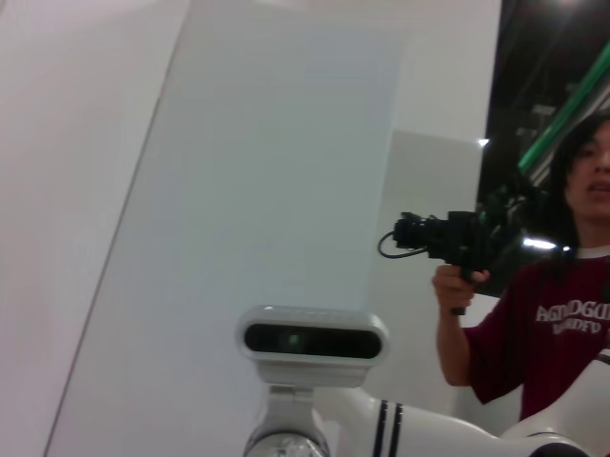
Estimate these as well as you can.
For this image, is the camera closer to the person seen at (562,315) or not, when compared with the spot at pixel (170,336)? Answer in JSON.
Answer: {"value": false}
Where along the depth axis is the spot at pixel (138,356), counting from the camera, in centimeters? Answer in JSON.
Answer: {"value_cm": 76.7}
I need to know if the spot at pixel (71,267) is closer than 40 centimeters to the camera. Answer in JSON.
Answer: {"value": false}
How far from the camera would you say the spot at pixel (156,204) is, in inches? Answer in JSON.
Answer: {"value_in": 32.7}
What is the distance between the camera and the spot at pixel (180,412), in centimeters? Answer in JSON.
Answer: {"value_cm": 75.0}
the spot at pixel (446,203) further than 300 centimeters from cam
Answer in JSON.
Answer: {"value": false}
